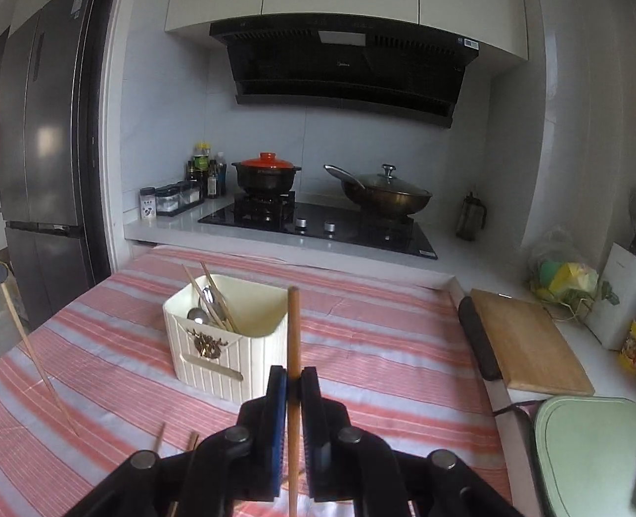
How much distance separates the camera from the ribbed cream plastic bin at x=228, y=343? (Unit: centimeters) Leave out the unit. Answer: 33.0
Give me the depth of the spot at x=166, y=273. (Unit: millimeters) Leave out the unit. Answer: 682
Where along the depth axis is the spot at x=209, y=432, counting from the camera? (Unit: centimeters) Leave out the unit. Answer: 31.7
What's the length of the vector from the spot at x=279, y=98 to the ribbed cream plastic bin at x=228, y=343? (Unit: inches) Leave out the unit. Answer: 42.6
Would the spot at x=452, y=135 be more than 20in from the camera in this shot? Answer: yes
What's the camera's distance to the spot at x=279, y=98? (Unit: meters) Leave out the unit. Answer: 1.108
